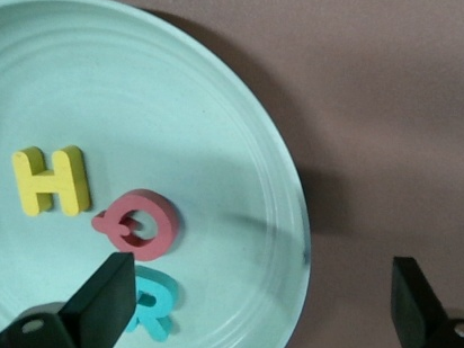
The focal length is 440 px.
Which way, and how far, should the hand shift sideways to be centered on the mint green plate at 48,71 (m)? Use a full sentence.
With respect to the gripper tips, the lateral displacement of the mint green plate at 48,71 is 0.099 m to the left.
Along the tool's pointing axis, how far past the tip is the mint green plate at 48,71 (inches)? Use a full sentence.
Along where the gripper points, the separation between its tips and the mint green plate at 48,71 is 1.5 in.
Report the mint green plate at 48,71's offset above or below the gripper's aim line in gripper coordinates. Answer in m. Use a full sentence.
In the end effector's frame, the vertical correction needed to align with the mint green plate at 48,71 is 0.078 m up.
